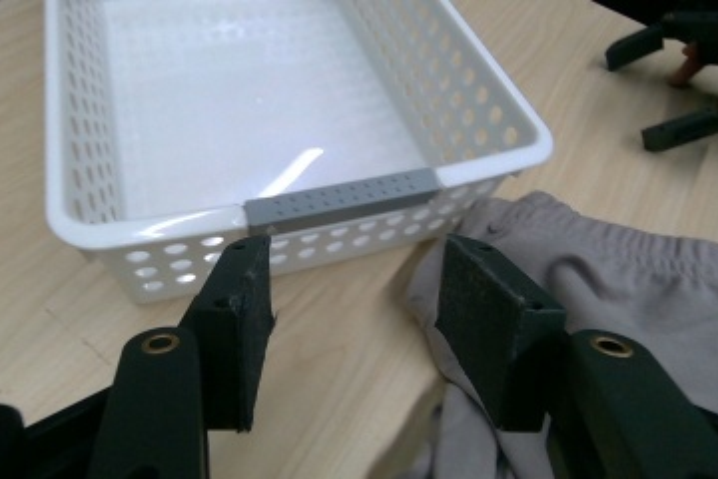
With x growing to the right, is centre_x minus the grey garment at pixel (641, 284)'s x less than zero?
A) no B) yes
-> B
Taking x to grow rightward, would the offset dx = x_centre - x_object for the grey garment at pixel (641, 284) be negative or positive?
A) positive B) negative
-> B
